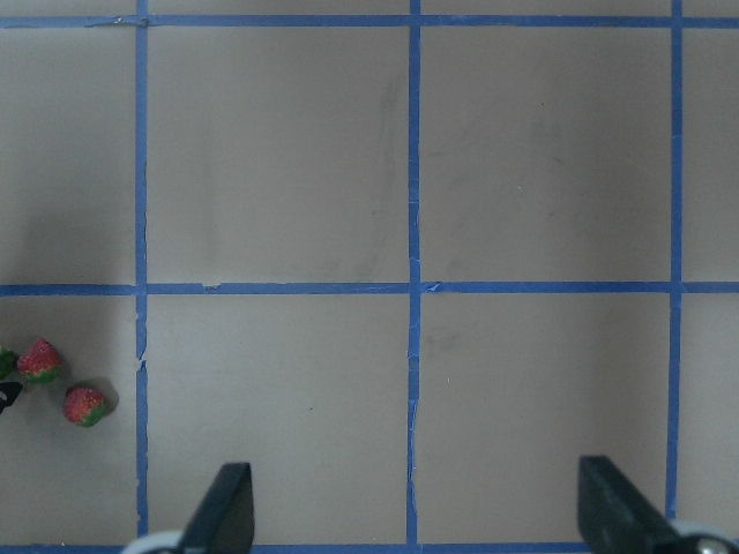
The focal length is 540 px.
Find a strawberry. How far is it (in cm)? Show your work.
Location: (39, 366)
Opposite edges: (26, 350), (53, 377)
Size in pixels = sqrt((53 - 26)**2 + (377 - 350)**2) = 38 px
Actual size ~ 3.1 cm
Depth = focal length * actual size / size in pixels = 540 * 3.1 / 38 = 44.1 cm
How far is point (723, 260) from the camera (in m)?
0.480
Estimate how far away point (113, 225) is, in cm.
47.3
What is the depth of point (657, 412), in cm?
48.4
